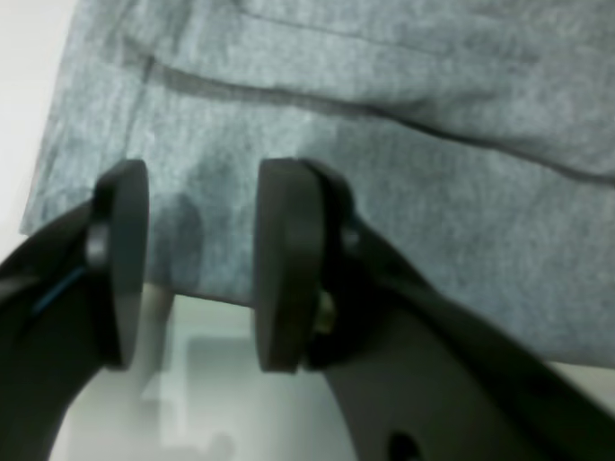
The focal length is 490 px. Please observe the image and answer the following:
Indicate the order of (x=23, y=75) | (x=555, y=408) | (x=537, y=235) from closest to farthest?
(x=555, y=408)
(x=23, y=75)
(x=537, y=235)

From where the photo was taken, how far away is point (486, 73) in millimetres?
186

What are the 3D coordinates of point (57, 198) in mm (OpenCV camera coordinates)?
(-77, -10, 141)

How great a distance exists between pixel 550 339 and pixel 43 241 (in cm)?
18.2

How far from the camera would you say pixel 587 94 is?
0.20m

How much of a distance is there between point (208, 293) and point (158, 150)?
5.0 cm

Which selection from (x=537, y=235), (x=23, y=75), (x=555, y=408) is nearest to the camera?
(x=555, y=408)

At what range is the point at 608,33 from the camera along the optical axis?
0.731 feet

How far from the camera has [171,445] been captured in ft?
0.53

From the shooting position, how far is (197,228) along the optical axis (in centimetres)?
15.7

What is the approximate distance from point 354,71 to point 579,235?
0.11 metres

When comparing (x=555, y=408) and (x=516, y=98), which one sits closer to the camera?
(x=555, y=408)

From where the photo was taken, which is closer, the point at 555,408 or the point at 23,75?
the point at 555,408

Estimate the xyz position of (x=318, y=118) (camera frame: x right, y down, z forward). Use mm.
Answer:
(3, -39, 172)

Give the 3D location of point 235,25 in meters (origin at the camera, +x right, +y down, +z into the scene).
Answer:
(-0.024, -0.068, 0.158)

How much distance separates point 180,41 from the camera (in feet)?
0.49

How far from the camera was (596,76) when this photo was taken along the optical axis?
0.669 feet

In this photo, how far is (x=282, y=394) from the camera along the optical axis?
177 mm

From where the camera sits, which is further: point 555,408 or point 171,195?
point 171,195

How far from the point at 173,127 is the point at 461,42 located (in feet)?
0.35

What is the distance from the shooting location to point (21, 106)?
0.14m

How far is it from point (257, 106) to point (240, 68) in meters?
0.01

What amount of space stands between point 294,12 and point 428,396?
0.446ft
